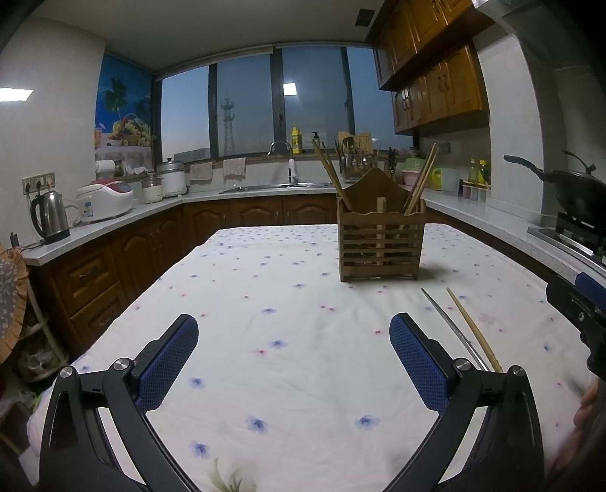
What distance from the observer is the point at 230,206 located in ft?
4.798

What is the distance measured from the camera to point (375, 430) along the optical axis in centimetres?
13.2

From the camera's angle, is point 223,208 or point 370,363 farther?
point 223,208

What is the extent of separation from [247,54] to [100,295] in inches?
91.04

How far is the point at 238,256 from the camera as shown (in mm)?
508

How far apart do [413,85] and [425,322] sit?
1.747 m

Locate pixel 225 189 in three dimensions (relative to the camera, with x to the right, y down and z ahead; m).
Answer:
(-0.526, -0.475, 1.771)

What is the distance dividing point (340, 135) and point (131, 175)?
171.9 centimetres

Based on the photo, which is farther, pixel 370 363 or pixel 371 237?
pixel 371 237

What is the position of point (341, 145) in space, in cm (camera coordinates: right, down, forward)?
(37.3, -78.8, 163.2)

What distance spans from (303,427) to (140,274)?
1.200 meters

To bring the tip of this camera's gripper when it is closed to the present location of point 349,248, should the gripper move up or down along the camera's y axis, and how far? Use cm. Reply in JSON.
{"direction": "up", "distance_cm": 3.6}

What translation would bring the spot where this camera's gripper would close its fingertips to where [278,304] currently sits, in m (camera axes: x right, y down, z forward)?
(-0.019, 0.043, 0.190)

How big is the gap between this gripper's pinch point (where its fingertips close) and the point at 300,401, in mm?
103

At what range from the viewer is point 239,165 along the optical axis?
1877 mm

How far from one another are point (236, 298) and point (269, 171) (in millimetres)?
1712

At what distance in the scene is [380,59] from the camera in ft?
4.586

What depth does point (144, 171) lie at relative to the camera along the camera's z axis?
1.661m

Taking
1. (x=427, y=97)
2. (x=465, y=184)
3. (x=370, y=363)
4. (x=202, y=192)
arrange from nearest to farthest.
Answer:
(x=370, y=363), (x=465, y=184), (x=427, y=97), (x=202, y=192)

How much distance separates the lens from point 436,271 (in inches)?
14.90

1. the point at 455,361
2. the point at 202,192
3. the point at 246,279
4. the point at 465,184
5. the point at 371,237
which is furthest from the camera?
the point at 202,192

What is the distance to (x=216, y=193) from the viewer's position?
1.601m

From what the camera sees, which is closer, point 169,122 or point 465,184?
point 465,184

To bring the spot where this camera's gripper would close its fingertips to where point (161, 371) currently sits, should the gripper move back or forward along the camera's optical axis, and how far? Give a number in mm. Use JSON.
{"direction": "back", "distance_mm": 61}

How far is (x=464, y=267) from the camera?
37.6 cm

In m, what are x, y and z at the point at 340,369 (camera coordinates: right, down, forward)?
(0.047, 0.117, 0.201)

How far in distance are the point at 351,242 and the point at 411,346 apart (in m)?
0.283
